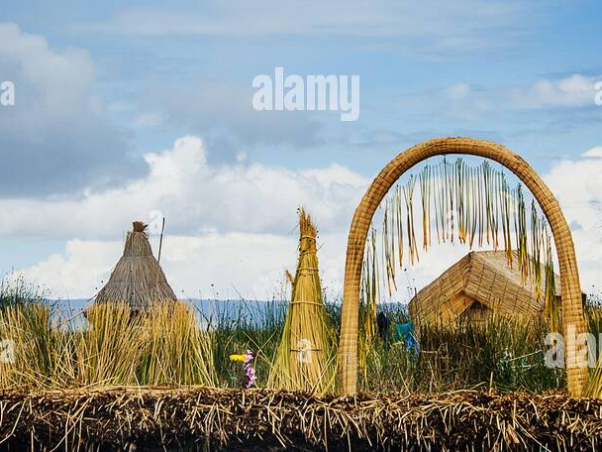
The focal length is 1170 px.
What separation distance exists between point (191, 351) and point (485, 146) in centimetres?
384

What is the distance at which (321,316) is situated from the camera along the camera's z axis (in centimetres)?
1209

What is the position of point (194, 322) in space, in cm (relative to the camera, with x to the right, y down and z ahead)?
(-116, 104, 1285)

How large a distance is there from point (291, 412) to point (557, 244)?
121 inches

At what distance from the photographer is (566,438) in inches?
429

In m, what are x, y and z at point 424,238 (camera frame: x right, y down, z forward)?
(1.25, 0.12, 11.92)

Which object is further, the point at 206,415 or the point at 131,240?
the point at 131,240

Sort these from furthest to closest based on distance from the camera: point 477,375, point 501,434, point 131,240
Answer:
point 131,240, point 477,375, point 501,434

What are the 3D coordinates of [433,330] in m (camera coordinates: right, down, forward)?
(1.53, 1.20, 13.63)

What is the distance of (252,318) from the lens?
49.2ft

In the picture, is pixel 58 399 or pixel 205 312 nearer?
pixel 58 399

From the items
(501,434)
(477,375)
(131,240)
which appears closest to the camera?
(501,434)

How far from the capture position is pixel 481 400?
36.6 feet

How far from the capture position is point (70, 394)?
11422 millimetres

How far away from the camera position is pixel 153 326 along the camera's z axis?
41.7ft

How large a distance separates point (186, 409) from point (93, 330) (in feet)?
6.08

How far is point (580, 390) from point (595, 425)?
0.45m

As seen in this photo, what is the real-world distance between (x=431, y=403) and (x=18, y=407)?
389 cm

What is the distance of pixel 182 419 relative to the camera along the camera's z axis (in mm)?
11150

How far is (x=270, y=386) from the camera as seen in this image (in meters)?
12.0

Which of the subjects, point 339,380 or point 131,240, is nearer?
point 339,380

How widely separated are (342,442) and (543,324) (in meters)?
3.35

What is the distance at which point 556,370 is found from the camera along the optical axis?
41.6 feet
